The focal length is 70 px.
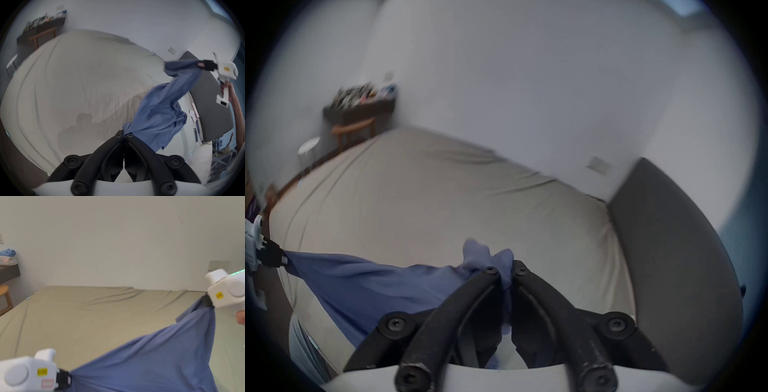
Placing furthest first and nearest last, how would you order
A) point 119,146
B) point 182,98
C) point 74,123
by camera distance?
point 182,98
point 74,123
point 119,146

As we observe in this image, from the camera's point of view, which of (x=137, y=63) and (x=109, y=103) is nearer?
(x=109, y=103)

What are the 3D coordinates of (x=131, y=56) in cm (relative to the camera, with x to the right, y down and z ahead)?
(10.3, -46.0, 73.3)

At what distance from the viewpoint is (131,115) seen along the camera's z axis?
329mm

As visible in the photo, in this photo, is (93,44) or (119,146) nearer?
(119,146)

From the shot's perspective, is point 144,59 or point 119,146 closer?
point 119,146

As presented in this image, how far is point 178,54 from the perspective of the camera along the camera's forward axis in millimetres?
994

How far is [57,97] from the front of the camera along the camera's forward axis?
24.5 centimetres

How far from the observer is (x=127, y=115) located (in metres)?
0.322

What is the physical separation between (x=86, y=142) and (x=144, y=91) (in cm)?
41.9

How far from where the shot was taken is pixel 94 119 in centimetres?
26.6

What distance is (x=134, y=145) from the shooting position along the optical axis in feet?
0.230

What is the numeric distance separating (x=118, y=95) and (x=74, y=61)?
1.267 ft

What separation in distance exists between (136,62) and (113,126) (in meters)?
0.633

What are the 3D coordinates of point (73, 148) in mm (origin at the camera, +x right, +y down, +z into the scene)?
(-171, 173, 178)

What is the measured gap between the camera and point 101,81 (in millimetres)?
378

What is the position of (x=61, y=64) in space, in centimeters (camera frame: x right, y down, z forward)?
(-40.6, -22.4, 34.6)

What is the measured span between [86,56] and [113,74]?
0.909 ft

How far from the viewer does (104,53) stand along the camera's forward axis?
57.3 centimetres

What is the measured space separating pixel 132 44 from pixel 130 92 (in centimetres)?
108.4

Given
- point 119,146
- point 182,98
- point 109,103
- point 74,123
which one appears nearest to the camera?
point 119,146

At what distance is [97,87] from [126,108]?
0.582 ft

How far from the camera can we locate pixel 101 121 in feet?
0.885
